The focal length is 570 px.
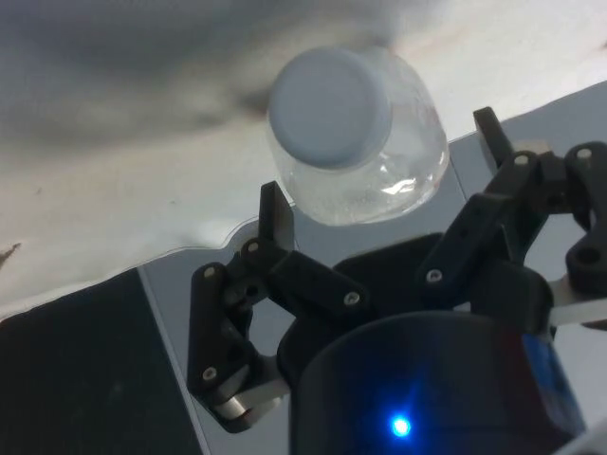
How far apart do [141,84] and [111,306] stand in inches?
46.37

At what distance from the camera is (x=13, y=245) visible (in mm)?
343

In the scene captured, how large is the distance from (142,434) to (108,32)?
1.221m

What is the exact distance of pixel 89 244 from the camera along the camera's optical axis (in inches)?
17.68

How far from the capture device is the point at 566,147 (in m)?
1.205

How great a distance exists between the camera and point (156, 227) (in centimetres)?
49.2

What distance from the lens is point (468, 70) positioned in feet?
1.071

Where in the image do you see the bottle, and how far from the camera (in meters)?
[353, 132], 0.152 meters

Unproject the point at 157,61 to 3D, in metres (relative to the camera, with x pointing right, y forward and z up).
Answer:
(-0.041, 0.162, 0.049)

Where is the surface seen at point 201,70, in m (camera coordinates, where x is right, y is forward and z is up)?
(-0.032, 0.181, 0.052)

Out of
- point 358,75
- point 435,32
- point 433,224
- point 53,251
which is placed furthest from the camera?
point 433,224

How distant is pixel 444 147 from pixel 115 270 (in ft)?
1.988

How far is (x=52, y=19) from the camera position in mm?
122

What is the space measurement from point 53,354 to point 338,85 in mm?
1073

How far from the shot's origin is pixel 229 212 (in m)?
0.576

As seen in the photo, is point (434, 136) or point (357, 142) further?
point (434, 136)

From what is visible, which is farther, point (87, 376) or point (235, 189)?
point (87, 376)

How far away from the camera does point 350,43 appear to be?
20.5 cm
